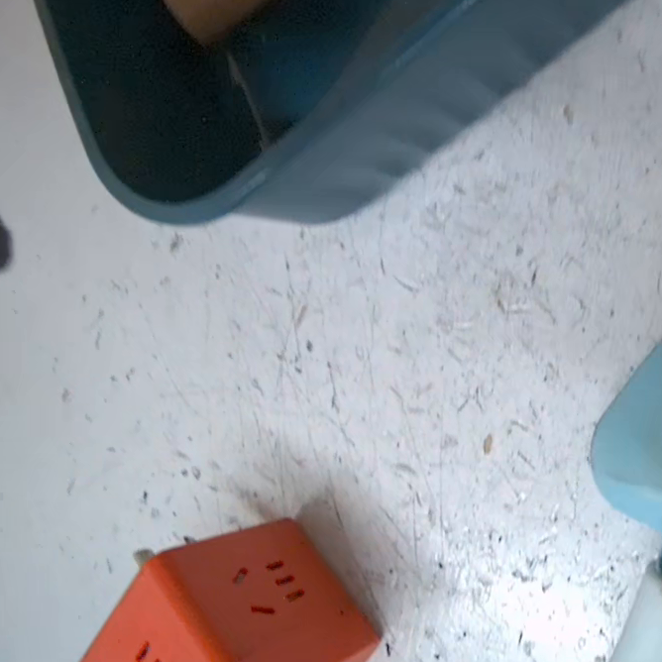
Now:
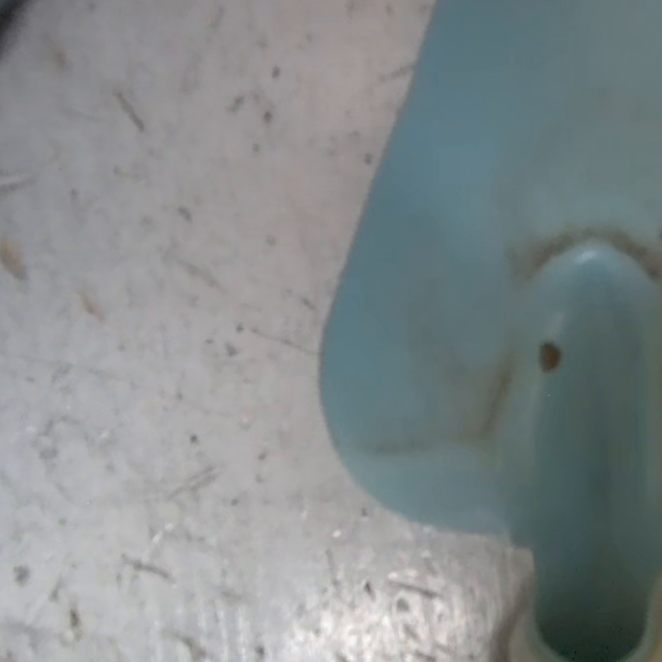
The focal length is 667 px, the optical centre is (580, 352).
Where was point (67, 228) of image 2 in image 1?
[597, 102]
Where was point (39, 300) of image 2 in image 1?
[574, 129]
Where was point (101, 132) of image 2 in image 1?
[625, 66]
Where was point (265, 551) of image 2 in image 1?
[630, 262]
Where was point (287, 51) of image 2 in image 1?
out of view
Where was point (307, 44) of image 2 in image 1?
out of view
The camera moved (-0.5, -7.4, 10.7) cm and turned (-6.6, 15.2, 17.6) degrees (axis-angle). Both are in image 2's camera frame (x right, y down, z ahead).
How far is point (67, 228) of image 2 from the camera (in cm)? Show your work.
Same point in image 1: (597, 102)
Lens distortion: small, but non-square pixels can throw off triangulation
Estimated depth ≈ 9.4 cm
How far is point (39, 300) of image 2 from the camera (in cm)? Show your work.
Same point in image 1: (574, 129)
Lens distortion: small, but non-square pixels can throw off triangulation
Estimated depth ≈ 9.6 cm
